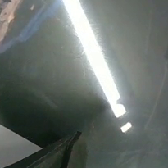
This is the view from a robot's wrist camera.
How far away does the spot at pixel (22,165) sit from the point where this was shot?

11.4 centimeters.

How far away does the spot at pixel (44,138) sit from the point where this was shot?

15.3 centimeters.

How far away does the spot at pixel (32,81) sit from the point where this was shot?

14.9 centimeters.

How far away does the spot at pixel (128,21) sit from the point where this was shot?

16.9 centimeters.

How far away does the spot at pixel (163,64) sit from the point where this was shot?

18.2 centimeters.

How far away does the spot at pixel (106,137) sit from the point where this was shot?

16.9 centimeters.

